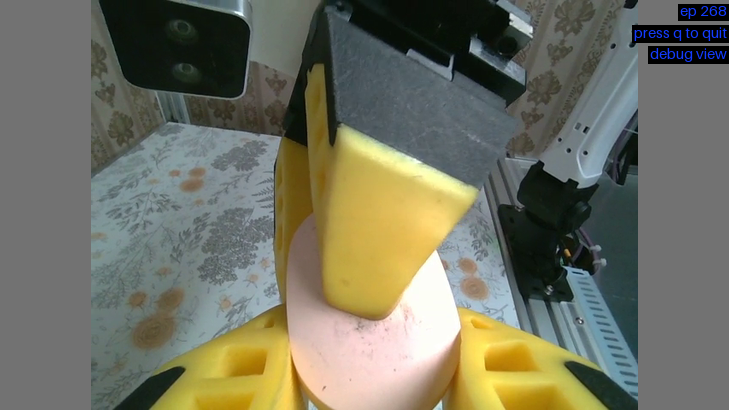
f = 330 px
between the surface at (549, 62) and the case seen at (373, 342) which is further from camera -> surface at (549, 62)
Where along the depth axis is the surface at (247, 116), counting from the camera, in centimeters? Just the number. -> 80.0
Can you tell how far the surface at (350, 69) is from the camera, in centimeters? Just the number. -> 7.3
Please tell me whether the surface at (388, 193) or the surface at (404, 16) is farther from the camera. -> surface at (404, 16)
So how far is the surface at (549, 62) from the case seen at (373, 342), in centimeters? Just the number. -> 74.4
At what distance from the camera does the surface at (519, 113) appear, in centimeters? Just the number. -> 71.2
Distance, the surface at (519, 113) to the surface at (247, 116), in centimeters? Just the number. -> 62.4
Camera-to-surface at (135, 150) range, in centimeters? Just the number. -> 65.5
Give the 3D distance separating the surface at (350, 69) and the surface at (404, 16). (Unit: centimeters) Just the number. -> 3.9
